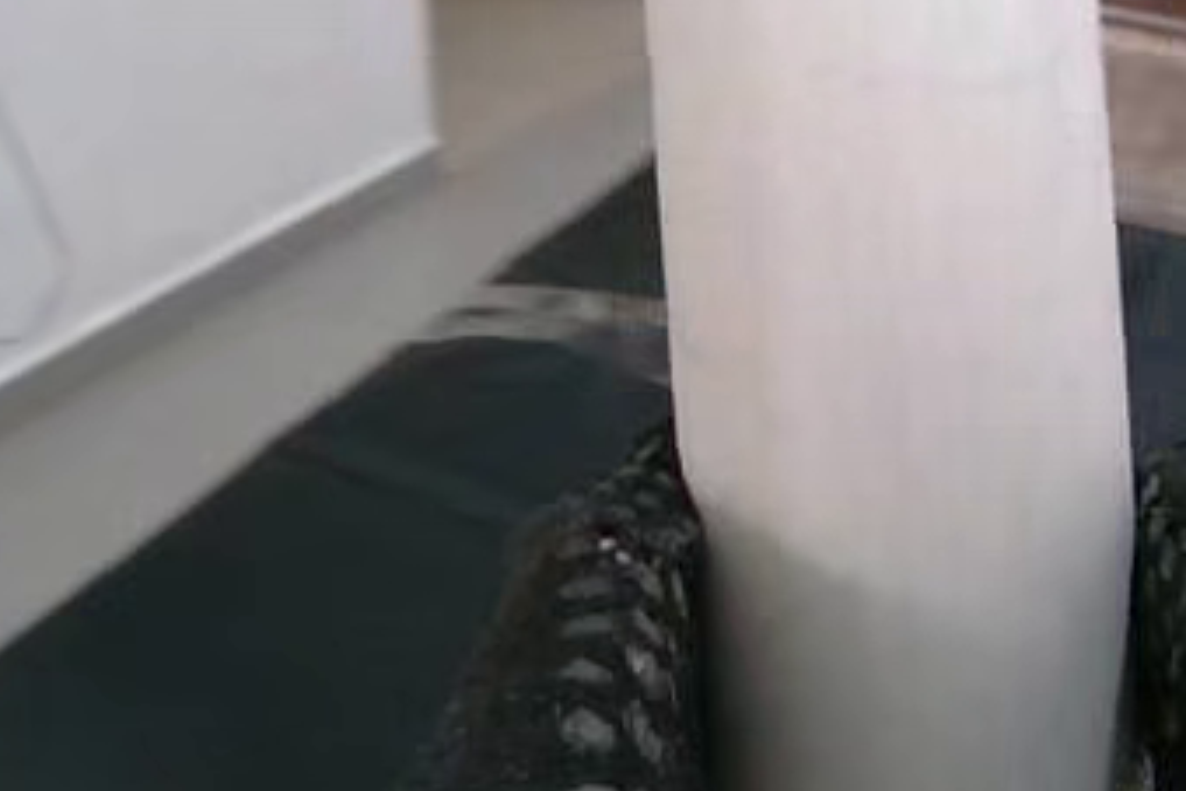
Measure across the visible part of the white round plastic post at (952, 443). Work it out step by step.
Physical size ≈ 2.7 cm
Edge pixels: (687, 463), (1126, 431)
Size in the image = √((1126 - 687)² + (463 - 431)²) = 440 px
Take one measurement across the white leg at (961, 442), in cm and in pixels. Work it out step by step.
Physical size ≈ 2.8 cm
Edge pixels: (683, 463), (1126, 431)
Size in the image = √((1126 - 683)² + (463 - 431)²) = 444 px
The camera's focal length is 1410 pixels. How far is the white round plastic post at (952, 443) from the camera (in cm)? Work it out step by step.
Depth = focal length × physical size / size in the image = 1410 × 2.7 / 440 = 8.7 cm
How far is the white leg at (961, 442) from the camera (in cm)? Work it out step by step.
Depth = focal length × physical size / size in the image = 1410 × 2.8 / 444 = 8.9 cm
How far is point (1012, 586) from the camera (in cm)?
8.3
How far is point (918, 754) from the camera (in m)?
0.08
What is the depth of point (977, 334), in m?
0.08
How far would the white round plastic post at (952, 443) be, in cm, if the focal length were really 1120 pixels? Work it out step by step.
Depth = focal length × physical size / size in the image = 1120 × 2.7 / 440 = 6.9 cm
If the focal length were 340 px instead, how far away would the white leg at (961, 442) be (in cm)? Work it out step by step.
Depth = focal length × physical size / size in the image = 340 × 2.8 / 444 = 2.1 cm
